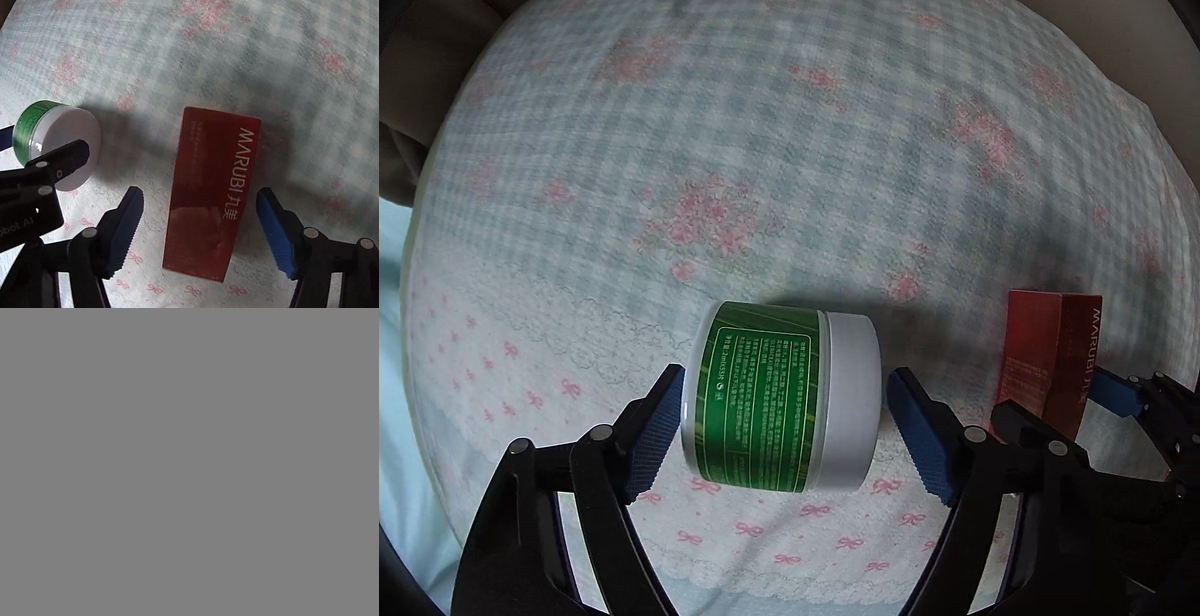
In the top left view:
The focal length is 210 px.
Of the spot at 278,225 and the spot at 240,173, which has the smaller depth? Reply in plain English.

the spot at 278,225

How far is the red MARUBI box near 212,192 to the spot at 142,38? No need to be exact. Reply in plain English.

133 millimetres

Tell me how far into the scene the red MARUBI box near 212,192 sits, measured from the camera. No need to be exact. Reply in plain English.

The depth is 107 millimetres.

